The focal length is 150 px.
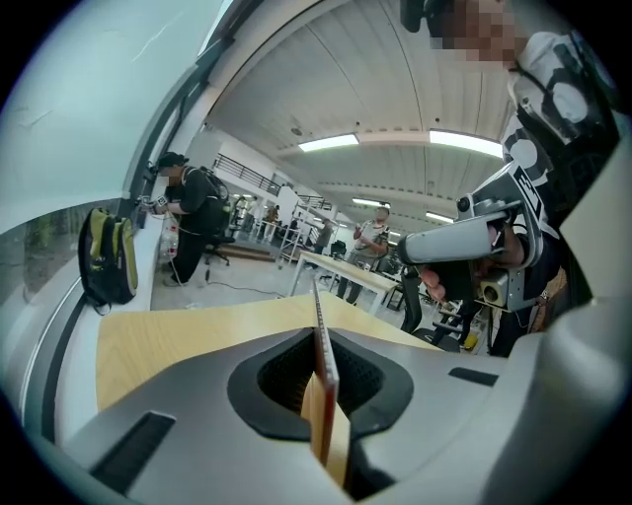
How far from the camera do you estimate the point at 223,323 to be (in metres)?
0.224

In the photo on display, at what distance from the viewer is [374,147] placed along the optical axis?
2170 millimetres

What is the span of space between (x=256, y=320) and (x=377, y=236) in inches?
82.31

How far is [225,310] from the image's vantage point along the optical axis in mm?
252

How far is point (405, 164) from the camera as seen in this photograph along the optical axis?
224.7cm

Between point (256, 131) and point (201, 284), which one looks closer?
point (201, 284)

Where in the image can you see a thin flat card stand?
[326, 381]

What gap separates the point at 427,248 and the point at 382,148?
296.2 centimetres

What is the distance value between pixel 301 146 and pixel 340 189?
219.5cm

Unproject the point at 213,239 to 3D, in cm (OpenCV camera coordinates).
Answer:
(-162.5, -28.8, 216.6)

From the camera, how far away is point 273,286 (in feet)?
7.368

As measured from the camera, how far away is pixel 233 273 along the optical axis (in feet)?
6.939

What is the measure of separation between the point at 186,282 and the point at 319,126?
300.2 centimetres

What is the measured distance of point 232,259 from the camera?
8.750 ft

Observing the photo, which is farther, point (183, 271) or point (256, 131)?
point (256, 131)

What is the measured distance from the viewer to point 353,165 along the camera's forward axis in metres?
2.996

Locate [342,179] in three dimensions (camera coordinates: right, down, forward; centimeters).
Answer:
(78.8, -216.6, 383.6)

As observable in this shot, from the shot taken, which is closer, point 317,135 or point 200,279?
point 200,279
